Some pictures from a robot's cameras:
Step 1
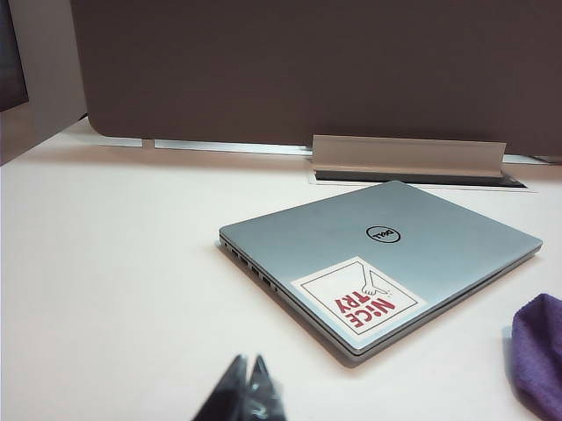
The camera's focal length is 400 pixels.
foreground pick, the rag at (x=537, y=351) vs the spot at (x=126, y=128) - the rag at (x=537, y=351)
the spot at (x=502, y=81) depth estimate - 729 mm
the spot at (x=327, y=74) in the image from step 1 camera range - 716 mm
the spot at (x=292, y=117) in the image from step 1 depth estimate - 754 mm
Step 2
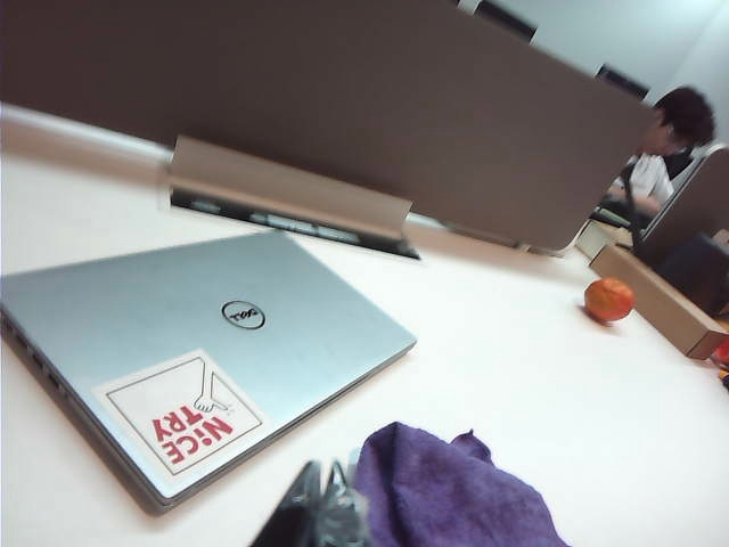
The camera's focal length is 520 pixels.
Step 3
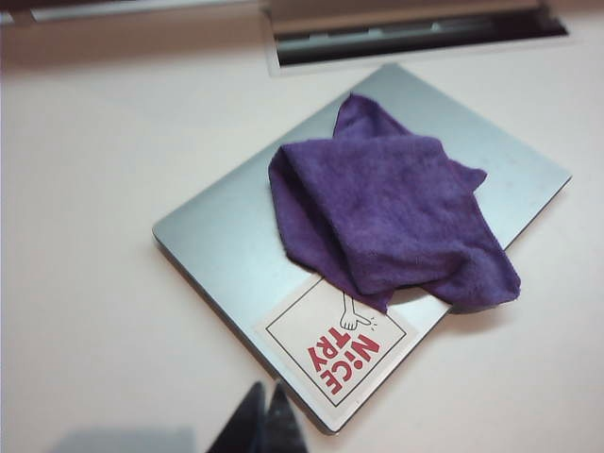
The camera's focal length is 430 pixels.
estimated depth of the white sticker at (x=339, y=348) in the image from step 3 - 319 mm
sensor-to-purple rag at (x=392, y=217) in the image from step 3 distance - 354 mm
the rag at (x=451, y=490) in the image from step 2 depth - 399 mm
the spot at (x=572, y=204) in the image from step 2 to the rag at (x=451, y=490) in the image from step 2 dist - 750 mm
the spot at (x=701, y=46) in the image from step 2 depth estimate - 4898 mm
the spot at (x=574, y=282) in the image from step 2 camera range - 1041 mm
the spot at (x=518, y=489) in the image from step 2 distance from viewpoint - 426 mm
